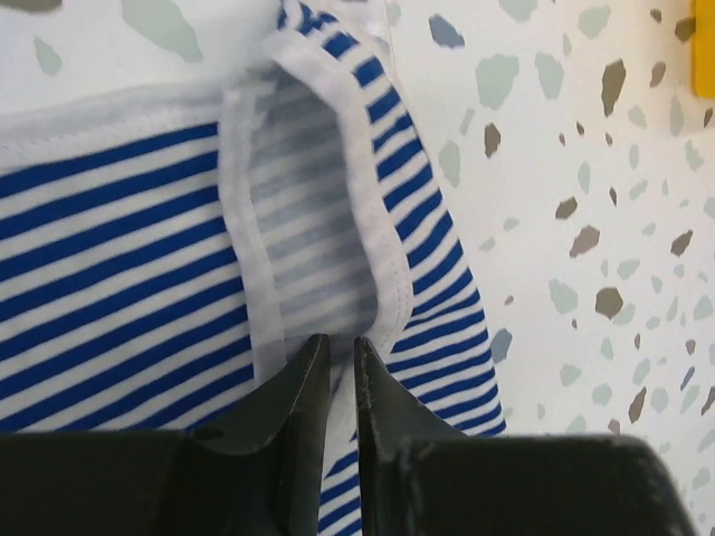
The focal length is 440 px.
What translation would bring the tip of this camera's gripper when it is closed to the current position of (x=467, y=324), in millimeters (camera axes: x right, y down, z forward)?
(50, -3, 27)

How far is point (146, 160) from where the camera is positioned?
120 mm

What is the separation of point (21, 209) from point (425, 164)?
0.12 meters

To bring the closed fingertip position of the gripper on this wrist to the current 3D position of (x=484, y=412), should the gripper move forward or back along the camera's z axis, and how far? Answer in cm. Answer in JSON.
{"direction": "forward", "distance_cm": 4.1}

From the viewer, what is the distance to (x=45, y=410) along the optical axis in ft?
0.38

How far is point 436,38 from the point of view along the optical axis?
0.15m

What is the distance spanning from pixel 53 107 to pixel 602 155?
0.21m

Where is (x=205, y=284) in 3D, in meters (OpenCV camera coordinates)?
(-0.048, 0.004, 0.131)

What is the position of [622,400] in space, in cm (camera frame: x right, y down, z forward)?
(14.0, 7.0, 23.4)

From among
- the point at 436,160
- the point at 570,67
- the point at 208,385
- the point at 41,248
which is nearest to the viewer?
the point at 41,248

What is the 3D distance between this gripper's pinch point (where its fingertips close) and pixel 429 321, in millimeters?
37

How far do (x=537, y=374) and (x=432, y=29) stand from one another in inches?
6.06

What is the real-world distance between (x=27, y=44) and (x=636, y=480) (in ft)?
0.48

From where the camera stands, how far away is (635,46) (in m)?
0.20

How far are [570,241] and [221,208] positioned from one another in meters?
0.15

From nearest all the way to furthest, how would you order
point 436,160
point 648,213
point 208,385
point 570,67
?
point 208,385, point 436,160, point 570,67, point 648,213

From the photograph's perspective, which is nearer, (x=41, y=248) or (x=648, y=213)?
(x=41, y=248)

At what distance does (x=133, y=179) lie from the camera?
119 mm

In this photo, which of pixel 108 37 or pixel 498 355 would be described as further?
pixel 498 355

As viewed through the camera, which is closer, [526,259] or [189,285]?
[189,285]

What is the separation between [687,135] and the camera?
0.22 m

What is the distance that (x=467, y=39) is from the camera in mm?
160

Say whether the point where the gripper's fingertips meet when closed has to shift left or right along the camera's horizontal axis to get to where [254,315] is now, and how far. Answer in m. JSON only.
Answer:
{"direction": "left", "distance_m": 0.027}

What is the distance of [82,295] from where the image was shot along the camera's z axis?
0.12 meters

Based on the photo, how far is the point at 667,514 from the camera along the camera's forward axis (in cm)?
3.0

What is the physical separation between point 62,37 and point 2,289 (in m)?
0.07

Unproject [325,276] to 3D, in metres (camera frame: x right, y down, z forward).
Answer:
(-0.013, 0.002, 0.145)
